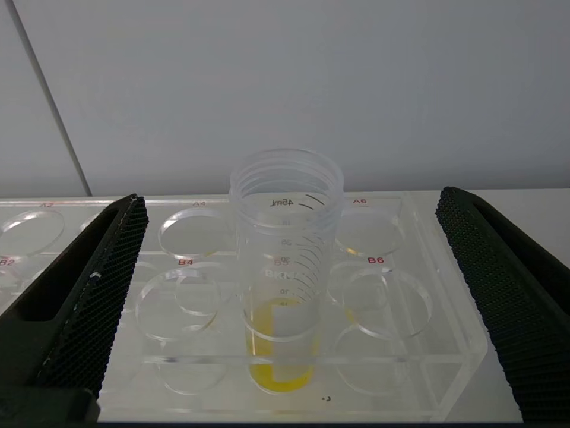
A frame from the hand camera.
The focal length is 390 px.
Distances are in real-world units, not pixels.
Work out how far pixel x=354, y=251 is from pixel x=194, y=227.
They're about 10.7 cm apart.
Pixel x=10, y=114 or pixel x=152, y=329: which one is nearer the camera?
I'd say pixel x=152, y=329.
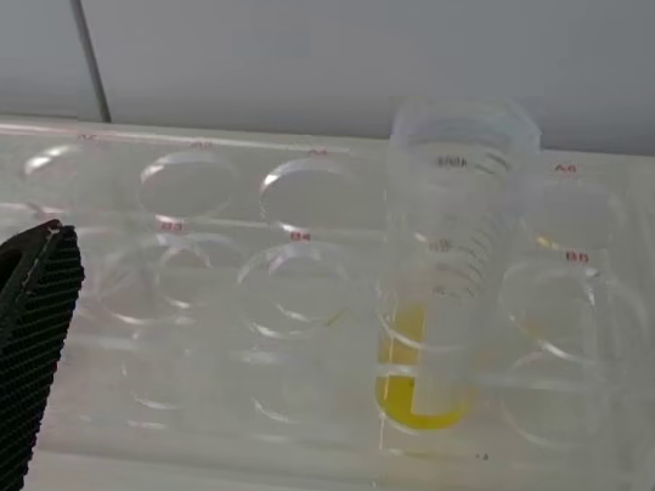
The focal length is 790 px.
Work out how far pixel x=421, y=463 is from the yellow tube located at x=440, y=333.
They're about 6.7 cm apart.
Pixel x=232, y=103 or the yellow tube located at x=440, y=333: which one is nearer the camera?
I'd say the yellow tube located at x=440, y=333.
